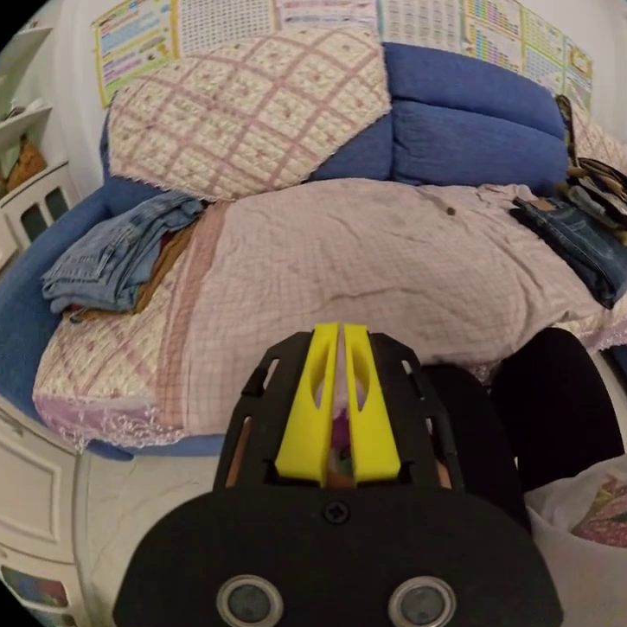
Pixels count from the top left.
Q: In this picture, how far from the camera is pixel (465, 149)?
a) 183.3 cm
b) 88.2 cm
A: a
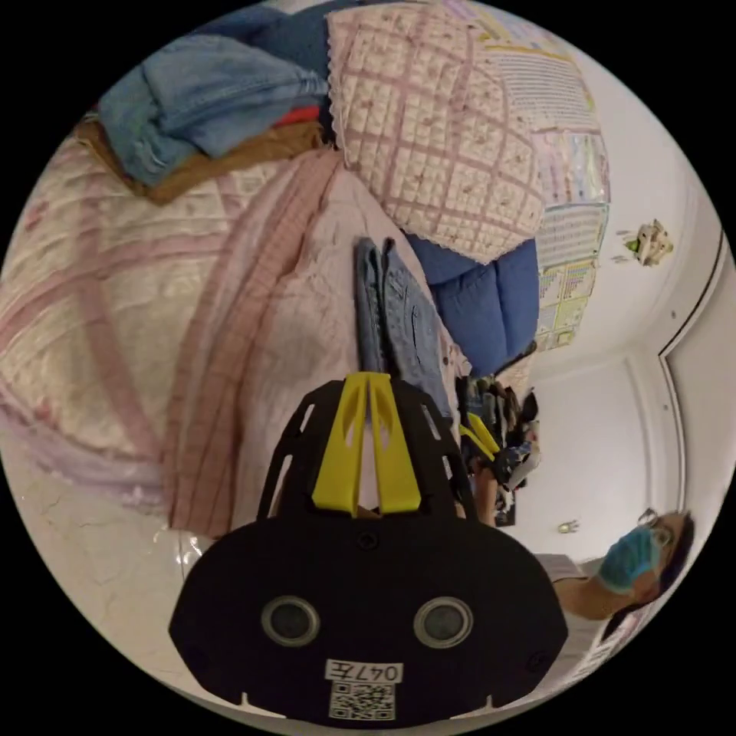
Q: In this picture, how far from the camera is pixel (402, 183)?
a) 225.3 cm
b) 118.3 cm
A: b
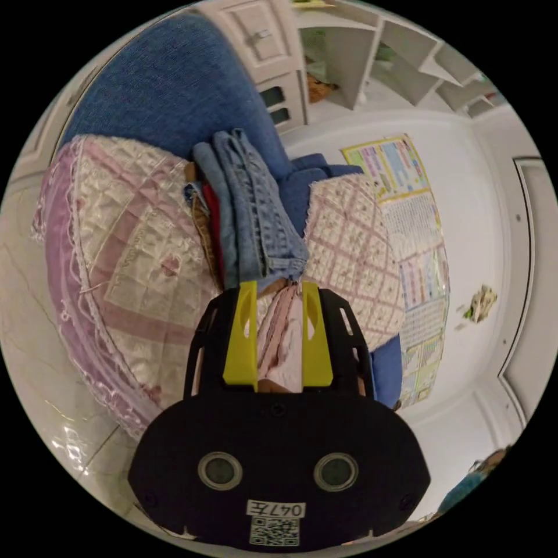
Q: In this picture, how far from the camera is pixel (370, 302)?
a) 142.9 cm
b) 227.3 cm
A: b
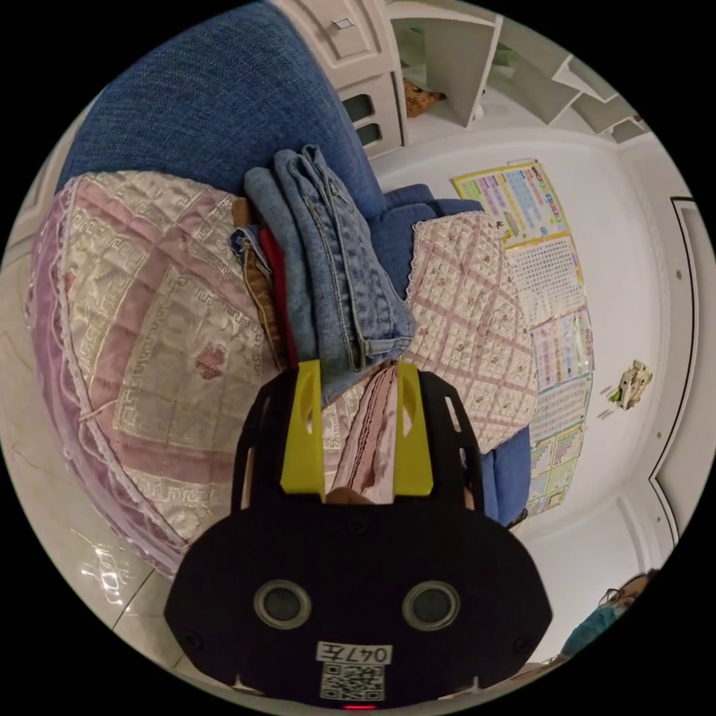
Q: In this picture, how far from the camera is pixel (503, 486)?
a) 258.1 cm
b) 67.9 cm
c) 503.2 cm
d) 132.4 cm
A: a
